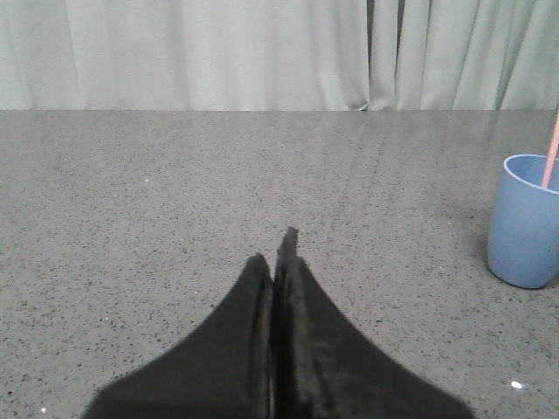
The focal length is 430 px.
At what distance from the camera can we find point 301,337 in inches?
3.09

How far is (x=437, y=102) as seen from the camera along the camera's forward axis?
860 mm

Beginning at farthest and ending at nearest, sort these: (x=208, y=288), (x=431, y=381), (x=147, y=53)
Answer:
(x=147, y=53), (x=208, y=288), (x=431, y=381)

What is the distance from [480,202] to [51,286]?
0.480 m

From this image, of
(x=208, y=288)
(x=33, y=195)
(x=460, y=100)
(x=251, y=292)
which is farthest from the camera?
(x=460, y=100)

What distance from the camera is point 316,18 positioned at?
2.462 feet

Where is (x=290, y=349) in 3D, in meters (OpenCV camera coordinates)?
(0.002, 0.030, 0.082)

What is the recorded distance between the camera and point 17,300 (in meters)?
0.356

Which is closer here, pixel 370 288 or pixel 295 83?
pixel 370 288

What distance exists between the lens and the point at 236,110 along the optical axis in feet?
2.659

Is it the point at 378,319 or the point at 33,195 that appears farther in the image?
the point at 33,195

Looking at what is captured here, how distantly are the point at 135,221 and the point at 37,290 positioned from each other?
12.2 cm

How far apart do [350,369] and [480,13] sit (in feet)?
2.849

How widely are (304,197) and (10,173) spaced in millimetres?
374

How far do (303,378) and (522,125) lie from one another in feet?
2.858

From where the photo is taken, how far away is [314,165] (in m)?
0.610

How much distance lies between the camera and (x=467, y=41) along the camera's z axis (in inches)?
31.68

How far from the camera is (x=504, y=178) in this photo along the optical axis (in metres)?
0.370

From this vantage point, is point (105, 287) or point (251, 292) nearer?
point (251, 292)

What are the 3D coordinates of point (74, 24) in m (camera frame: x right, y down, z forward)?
(-0.331, -0.267, 0.695)

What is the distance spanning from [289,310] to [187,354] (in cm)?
2.9

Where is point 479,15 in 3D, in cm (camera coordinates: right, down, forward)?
(36.1, -31.7, 78.2)

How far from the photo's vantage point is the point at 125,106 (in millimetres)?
776
